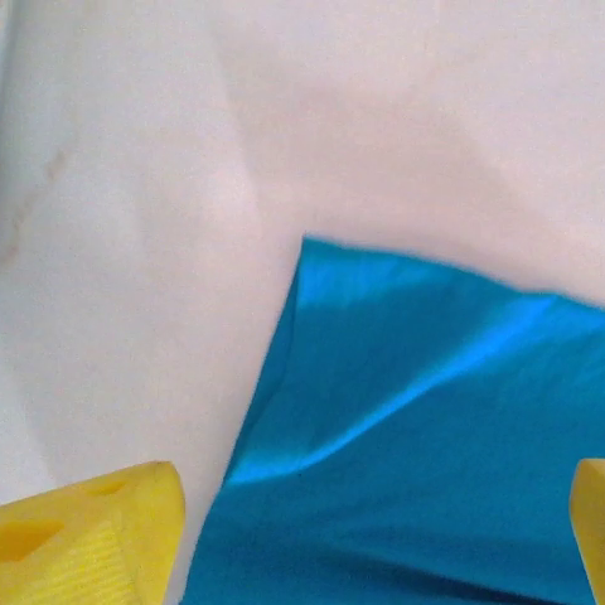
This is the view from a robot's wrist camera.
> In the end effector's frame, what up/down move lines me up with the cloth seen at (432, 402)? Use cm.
4 cm down
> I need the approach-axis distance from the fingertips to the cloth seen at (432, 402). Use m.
0.08 m
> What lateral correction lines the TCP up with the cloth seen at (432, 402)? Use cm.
2 cm right
